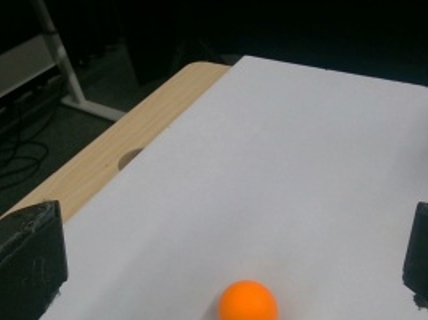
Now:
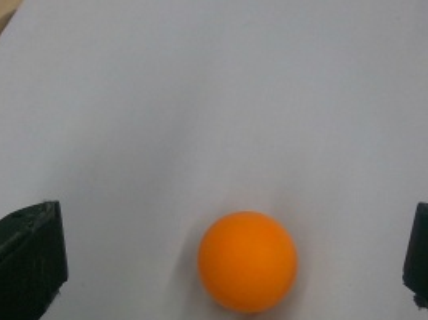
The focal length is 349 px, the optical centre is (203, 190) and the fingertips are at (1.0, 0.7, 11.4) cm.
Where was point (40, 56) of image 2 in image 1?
[150, 178]
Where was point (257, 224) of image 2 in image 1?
[256, 287]
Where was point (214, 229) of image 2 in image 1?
[231, 285]
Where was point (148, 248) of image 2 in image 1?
[188, 300]
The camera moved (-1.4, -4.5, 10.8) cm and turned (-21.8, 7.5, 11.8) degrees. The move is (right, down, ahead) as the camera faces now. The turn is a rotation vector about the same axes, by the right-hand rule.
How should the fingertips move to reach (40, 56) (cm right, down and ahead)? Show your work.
Same point in image 1: (150, 178)
Lens distortion: small
With the camera's turn undone = (150, 178) rotated by (21.8, -7.5, -11.8) degrees = (79, 53)
Parallax in x = 79 - 40 = 39 px
Pixels from centre = 79 - 203 = -124 px
Depth = (focal length · move right - pixels from centre · move ahead) / parallax = (349 · (-1.4) - (-124) · 10.8) / 39 = (-488.6 - (-1339.2)) / 39 = 850.6 / 39 = 21.8 cm
Right of the camera ≈ -10.3 cm
Down from the camera ≈ -8.5 cm
Offset = (right, down, depth) - fingertips = (-10.3, -8.5, 21.8) - (1.0, 0.7, 11.4) = (-11.3, -9.2, 10.4) cm
Would closing now pinch that exact spot? no
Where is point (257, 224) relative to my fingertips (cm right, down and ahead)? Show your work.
Same point in image 1: (256, 287)
Lens distortion: small
With the camera's turn undone = (256, 287) rotated by (21.8, -7.5, -11.8) degrees = (213, 144)
Parallax in y = 144 - 224 = -80 px
Pixels from centre = 144 - 190 = -46 px
Depth = (focal length · move down - pixels from centre · move ahead) / parallax = (349 · (-4.5) - (-46) · 10.8) / (-80) = (-1570.5 - (-496.8)) / (-80) = -1073.7 / (-80) = 13.4 cm
Right of the camera = (x - centre x) · depth / focal length = (257 - 203) · 13.4 / 349 = 2.1 cm
Down from the camera = (y - centre y) · depth / focal length = (224 - 190) · 13.4 / 349 = 1.3 cm
Offset = (right, down, depth) - fingertips = (2.1, 1.3, 13.4) - (1.0, 0.7, 11.4) = (1.1, 0.6, 2.0) cm
Would closing now pinch that exact spot? no
